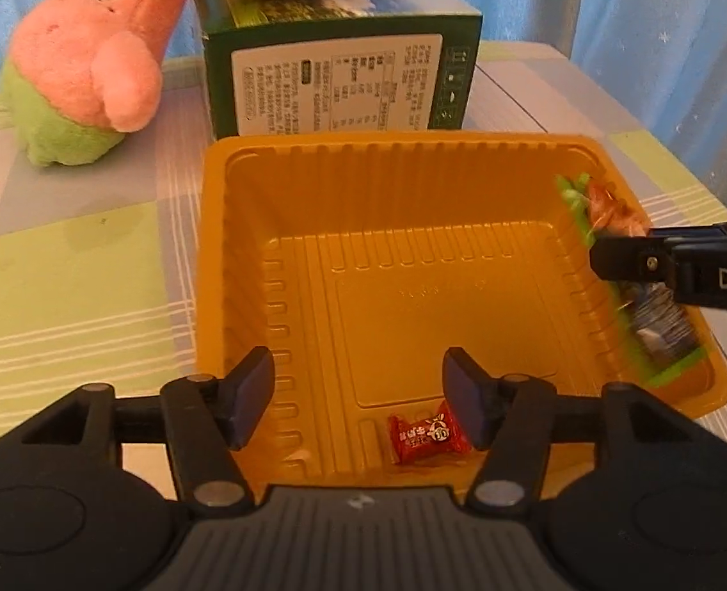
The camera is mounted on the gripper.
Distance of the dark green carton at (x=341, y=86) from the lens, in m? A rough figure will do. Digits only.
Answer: 0.31
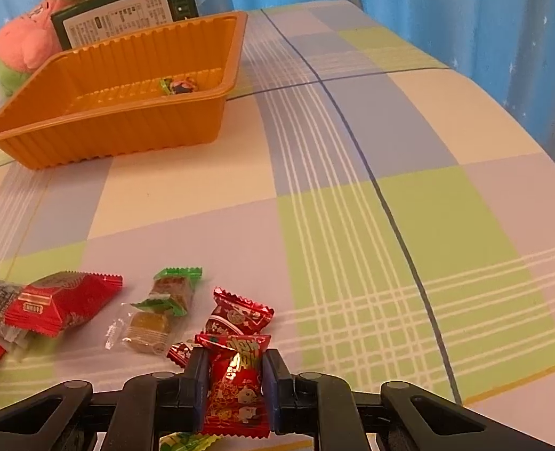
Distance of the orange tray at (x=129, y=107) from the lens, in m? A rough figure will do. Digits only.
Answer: 0.29
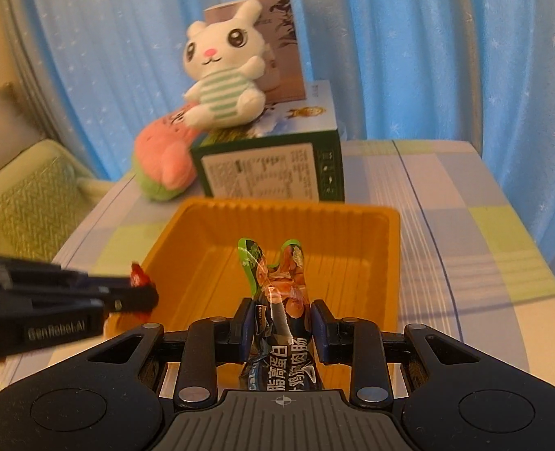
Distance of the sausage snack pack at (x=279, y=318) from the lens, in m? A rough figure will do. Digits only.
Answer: 0.13
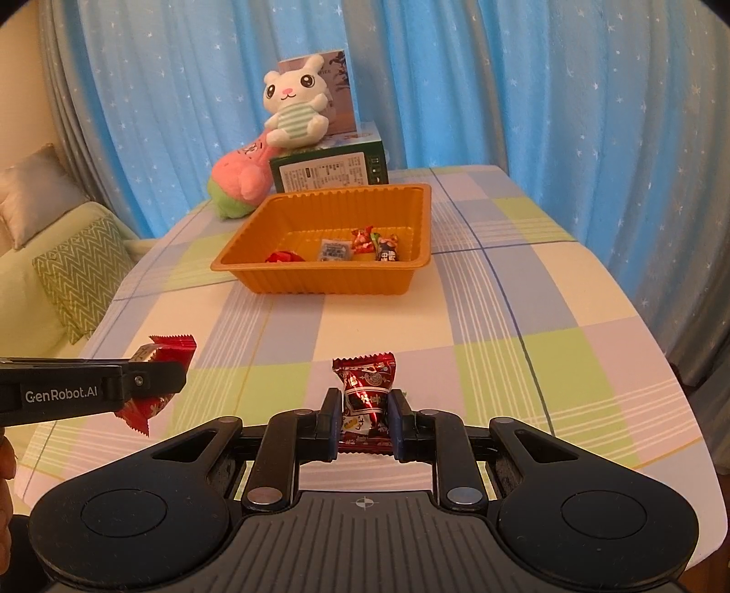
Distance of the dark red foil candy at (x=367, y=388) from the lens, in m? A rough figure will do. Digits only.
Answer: 0.15
